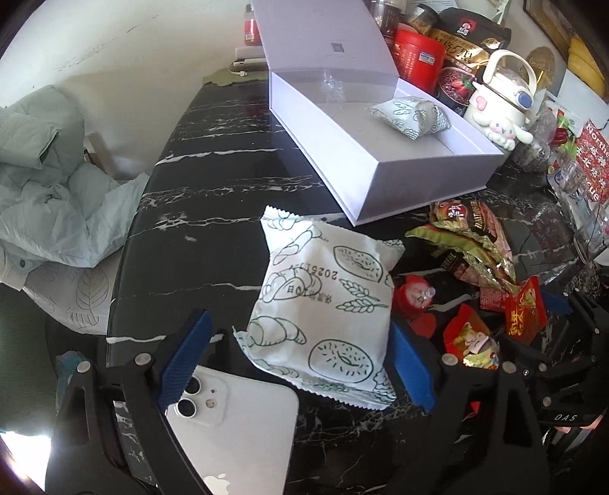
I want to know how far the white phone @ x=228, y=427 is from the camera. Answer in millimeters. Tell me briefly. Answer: Roughly 89 mm from the viewpoint.
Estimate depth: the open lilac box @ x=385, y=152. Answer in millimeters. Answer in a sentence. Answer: It's about 236 mm away.
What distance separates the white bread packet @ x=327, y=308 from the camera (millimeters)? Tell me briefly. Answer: About 98 mm.
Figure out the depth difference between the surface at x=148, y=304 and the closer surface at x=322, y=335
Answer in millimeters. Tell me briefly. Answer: 39 mm, approximately.
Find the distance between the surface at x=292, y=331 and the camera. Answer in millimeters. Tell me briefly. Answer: Close to 93 mm.
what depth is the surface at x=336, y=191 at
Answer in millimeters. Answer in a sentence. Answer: It's about 188 mm away.
